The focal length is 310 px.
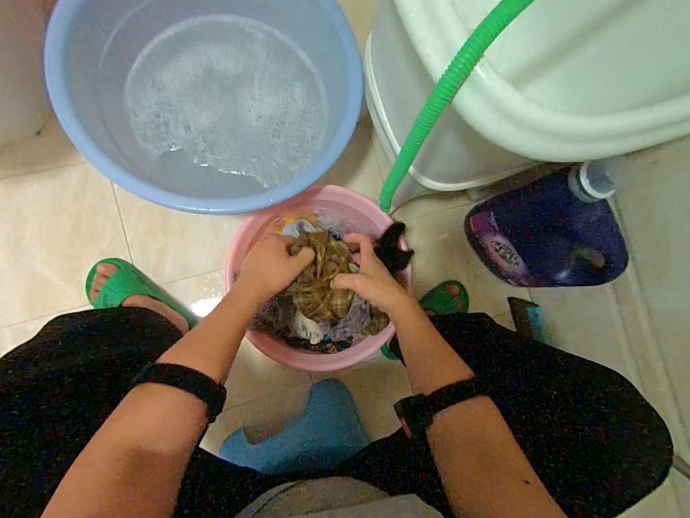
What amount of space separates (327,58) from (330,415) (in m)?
0.75

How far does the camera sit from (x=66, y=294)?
641 mm

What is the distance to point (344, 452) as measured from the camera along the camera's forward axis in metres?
0.58

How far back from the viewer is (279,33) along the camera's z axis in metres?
0.68

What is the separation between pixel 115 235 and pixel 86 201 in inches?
3.53

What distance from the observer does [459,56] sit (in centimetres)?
26.2

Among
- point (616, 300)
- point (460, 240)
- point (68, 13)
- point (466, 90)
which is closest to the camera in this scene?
point (466, 90)

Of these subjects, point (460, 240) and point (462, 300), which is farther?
point (460, 240)

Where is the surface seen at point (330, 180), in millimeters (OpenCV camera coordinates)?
(-35, -187, 743)

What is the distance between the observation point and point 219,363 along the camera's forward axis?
33.1cm

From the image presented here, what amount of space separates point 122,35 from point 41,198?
366 millimetres

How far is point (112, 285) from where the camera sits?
62.5 centimetres

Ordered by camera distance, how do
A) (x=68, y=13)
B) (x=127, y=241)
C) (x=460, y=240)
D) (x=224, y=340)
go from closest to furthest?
(x=224, y=340) < (x=68, y=13) < (x=127, y=241) < (x=460, y=240)

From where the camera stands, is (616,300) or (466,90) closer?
(466,90)

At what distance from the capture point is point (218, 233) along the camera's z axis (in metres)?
0.69

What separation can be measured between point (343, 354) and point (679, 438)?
0.58 meters

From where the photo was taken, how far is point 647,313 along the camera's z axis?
543 millimetres

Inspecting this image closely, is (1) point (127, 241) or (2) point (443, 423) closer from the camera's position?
(2) point (443, 423)

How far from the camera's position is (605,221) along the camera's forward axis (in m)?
0.50

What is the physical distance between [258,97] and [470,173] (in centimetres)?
47.0

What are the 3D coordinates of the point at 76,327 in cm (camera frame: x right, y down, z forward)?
(-38.1, 9.7, 44.1)

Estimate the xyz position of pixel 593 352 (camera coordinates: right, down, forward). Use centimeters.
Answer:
(53.0, 19.8, 66.4)

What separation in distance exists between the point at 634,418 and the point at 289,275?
44.4cm
